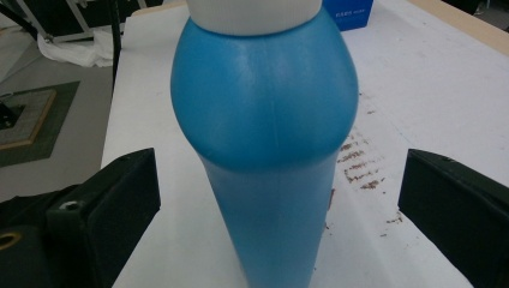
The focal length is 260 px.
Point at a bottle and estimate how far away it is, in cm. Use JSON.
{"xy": [270, 149], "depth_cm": 5.7}
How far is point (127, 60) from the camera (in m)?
0.399
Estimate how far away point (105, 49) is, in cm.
165.7
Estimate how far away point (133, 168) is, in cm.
7.8
